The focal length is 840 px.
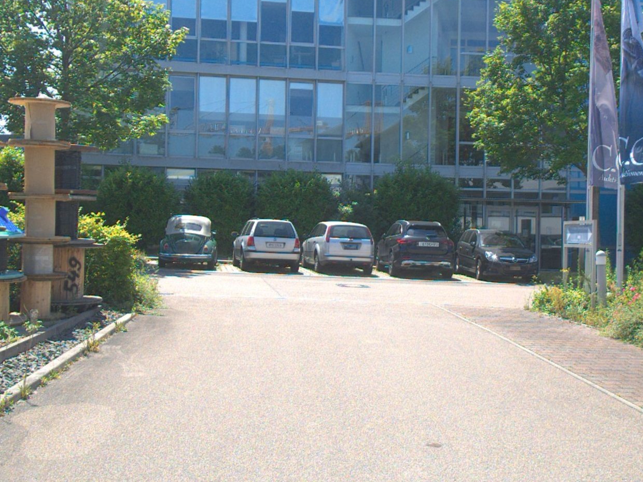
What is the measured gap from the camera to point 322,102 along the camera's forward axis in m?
34.7

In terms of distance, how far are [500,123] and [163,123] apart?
11708mm

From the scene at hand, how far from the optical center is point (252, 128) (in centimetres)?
3408

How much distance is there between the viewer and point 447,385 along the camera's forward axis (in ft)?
26.5

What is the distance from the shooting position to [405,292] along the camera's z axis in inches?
782

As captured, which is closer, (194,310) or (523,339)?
(523,339)

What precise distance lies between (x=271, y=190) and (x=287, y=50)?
6.88 metres

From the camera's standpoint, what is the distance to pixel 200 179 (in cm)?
3088

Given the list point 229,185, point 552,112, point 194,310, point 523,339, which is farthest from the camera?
point 229,185

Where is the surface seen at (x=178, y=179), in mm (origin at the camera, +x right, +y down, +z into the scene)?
(-5730, -2345, 33531)

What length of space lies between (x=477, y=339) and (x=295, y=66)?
2472 cm

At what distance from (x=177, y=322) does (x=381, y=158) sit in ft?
83.0

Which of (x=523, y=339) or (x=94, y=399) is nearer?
(x=94, y=399)

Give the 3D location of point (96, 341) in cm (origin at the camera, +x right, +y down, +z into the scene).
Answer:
(-259, 111, 974)

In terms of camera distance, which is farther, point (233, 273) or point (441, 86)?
point (441, 86)

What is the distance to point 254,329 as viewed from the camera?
1183 centimetres

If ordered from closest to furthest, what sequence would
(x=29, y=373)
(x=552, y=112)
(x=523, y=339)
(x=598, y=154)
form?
(x=29, y=373) → (x=523, y=339) → (x=598, y=154) → (x=552, y=112)

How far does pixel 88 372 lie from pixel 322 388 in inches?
95.3

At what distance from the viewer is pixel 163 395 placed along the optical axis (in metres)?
7.46

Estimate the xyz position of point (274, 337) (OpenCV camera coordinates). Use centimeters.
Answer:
(-61, 121, 1103)

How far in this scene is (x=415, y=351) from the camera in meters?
10.1

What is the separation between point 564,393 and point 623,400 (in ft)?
1.74

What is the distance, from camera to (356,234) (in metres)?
25.0
